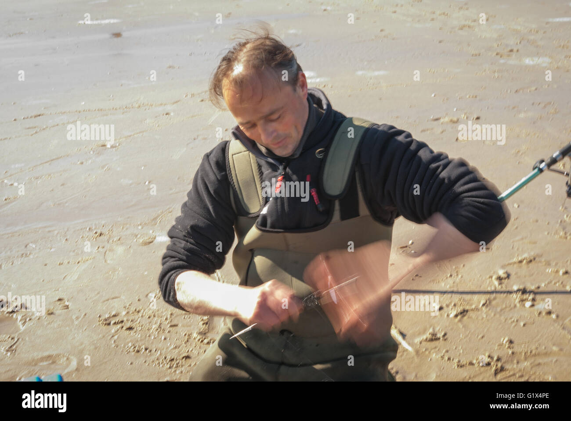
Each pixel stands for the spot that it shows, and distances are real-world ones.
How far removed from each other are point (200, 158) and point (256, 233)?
10.5ft

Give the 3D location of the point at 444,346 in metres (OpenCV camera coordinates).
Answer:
(0.87, 0.75, 2.91)

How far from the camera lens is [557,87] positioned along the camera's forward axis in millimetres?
5715

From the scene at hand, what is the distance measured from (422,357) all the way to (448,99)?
139 inches

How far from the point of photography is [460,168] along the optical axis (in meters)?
1.74

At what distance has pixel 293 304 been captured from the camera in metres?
1.66

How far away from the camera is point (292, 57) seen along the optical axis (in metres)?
1.91

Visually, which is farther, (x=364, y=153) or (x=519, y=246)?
(x=519, y=246)

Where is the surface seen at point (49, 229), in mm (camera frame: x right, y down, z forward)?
(-1944, 154, 4363)

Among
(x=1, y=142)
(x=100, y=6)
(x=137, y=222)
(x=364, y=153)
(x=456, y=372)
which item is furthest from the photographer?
(x=100, y=6)

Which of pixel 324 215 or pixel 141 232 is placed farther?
pixel 141 232

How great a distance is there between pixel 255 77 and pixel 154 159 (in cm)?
355

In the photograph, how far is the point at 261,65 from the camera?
180 cm

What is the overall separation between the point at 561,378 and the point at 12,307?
10.8 ft

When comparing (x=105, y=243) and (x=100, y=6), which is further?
(x=100, y=6)

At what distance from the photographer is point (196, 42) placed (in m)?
7.90

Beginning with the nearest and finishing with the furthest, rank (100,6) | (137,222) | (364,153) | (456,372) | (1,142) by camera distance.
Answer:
(364,153)
(456,372)
(137,222)
(1,142)
(100,6)

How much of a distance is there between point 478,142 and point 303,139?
11.2 ft

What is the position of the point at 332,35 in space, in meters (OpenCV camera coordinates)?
(0.67, -2.50, 7.58)

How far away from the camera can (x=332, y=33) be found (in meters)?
7.66

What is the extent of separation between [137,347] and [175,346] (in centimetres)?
22

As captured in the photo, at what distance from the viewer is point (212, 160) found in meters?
1.98

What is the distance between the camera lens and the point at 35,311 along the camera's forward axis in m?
3.46
